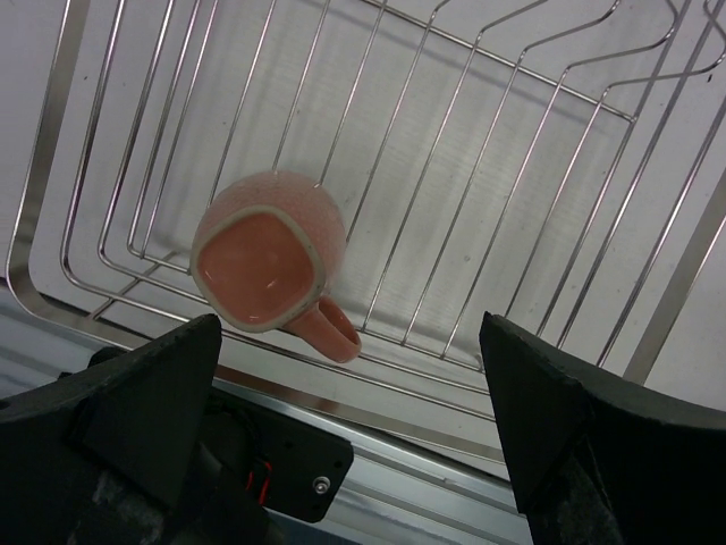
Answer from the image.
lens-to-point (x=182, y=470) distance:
12.0 centimeters
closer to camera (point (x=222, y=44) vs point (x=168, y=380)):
Point (x=168, y=380)
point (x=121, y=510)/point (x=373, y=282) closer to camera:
Point (x=121, y=510)
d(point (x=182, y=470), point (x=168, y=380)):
2.7 centimeters
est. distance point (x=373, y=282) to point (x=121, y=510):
23.9 centimeters
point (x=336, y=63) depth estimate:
29.0 centimeters
